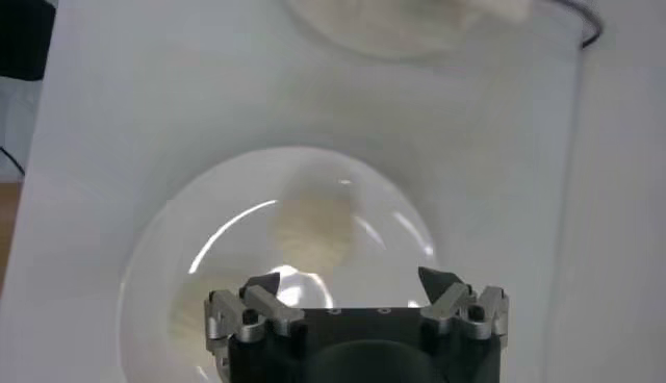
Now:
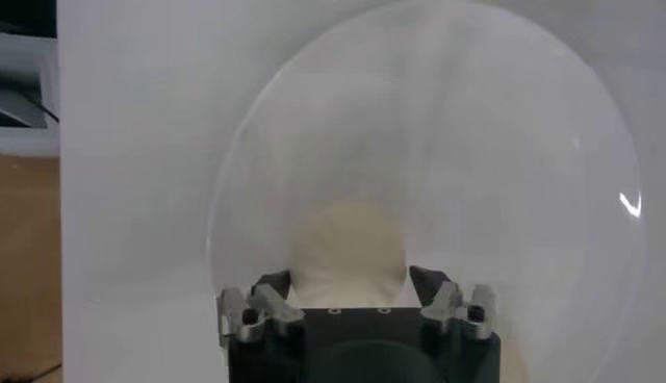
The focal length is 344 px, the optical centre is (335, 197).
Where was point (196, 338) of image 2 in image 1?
[99, 366]
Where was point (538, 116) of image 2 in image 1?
[372, 222]
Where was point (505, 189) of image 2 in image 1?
[347, 270]
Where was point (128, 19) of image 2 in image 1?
[86, 134]
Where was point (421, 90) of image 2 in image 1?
[289, 199]
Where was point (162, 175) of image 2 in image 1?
[93, 242]
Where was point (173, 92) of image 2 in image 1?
[111, 185]
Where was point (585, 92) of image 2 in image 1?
[402, 209]
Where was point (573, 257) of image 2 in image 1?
hidden
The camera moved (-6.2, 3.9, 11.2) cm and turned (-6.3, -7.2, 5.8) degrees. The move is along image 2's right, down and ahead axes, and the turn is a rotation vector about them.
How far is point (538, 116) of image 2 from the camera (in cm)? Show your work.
Same point in image 1: (372, 222)
Lens distortion: small
Without the rotation = (372, 222) rotated by (6.3, 7.2, -5.8) degrees = (417, 178)
Disparity in x = 417 - 538 = -121 px
Pixels from centre = 417 - 335 = 82 px
Depth = (focal length · move right - pixels from centre · move ahead) / disparity = (344 · (-6.2) - 82 · 11.2) / (-121) = (-2132.8 - 918.4) / (-121) = -3051.2 / (-121) = 25.2 cm
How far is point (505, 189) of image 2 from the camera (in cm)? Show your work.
Same point in image 1: (347, 270)
Lens distortion: small
Without the rotation = (347, 270) rotated by (6.3, 7.2, -5.8) degrees = (396, 228)
Disparity in x = 396 - 505 = -109 px
Pixels from centre = 396 - 335 = 61 px
Depth = (focal length · move right - pixels from centre · move ahead) / disparity = (344 · (-6.2) - 61 · 11.2) / (-109) = (-2132.8 - 683.2) / (-109) = -2816 / (-109) = 25.8 cm
